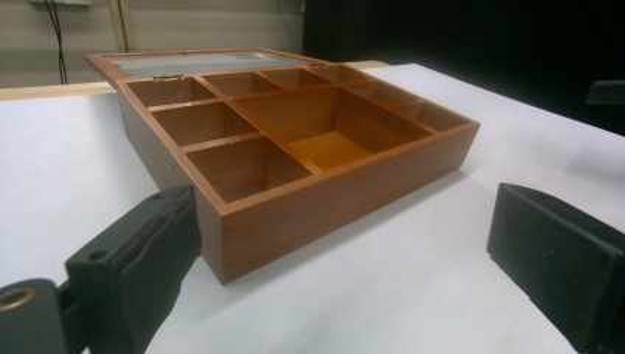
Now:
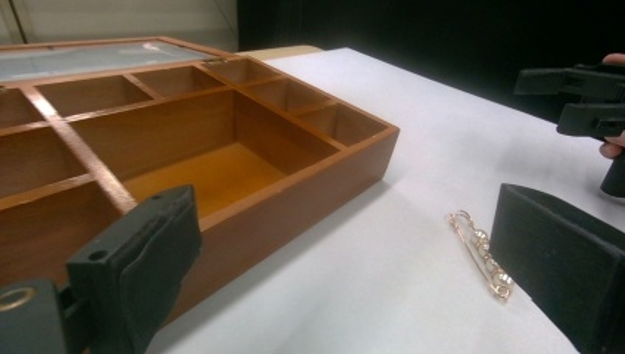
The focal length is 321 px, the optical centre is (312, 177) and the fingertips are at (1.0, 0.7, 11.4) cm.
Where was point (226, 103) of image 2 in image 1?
[331, 98]
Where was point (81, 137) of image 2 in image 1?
[243, 110]
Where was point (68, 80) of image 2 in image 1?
[220, 73]
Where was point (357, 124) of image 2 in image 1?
[441, 119]
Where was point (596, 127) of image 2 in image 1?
out of view
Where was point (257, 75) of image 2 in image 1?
[348, 79]
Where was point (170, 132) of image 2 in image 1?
[291, 115]
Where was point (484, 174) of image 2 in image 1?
[553, 174]
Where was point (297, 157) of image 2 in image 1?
[390, 140]
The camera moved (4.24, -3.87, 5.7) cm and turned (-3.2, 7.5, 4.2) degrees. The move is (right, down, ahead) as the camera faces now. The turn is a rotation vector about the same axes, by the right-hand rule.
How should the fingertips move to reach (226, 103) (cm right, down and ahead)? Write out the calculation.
Same point in image 1: (331, 98)
Lens distortion: small
With the camera's turn undone = (331, 98) rotated by (3.2, -7.5, -4.2) degrees = (282, 79)
Parallax in x = 282 - 226 = 56 px
Pixels from centre = 282 - 312 = -30 px
Depth = (focal length * move right - pixels from centre * move ahead) / parallax = (321 * 4.24 - (-30) * 5.7) / 56 = (1361.04 - (-171)) / 56 = 1532.04 / 56 = 27.4 cm
Right of the camera = (x - centre x) * depth / focal length = (226 - 312) * 27.4 / 321 = -7.3 cm
Down from the camera = (y - centre y) * depth / focal length = (103 - 177) * 27.4 / 321 = -6.3 cm
From the fingertips = (right, down, depth) - fingertips = (-7.3, -6.3, 27.4) - (1.0, 0.7, 11.4) = (-8.3, -7.0, 16.0) cm
Between the fingers? no
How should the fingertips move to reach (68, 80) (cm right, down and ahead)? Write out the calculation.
Same point in image 1: (220, 73)
Lens distortion: small
With the camera's turn undone = (220, 73) rotated by (3.2, -7.5, -4.2) degrees = (161, 56)
Parallax in x = 161 - 68 = 93 px
Pixels from centre = 161 - 312 = -151 px
Depth = (focal length * move right - pixels from centre * move ahead) / parallax = (321 * 4.24 - (-151) * 5.7) / 93 = (1361.04 - (-860.7)) / 93 = 2221.74 / 93 = 23.9 cm
Right of the camera: about -18.4 cm
Down from the camera: about -7.3 cm
From the fingertips = (right, down, depth) - fingertips = (-18.4, -7.3, 23.9) - (1.0, 0.7, 11.4) = (-19.4, -8.0, 12.5) cm
Between the fingers? no
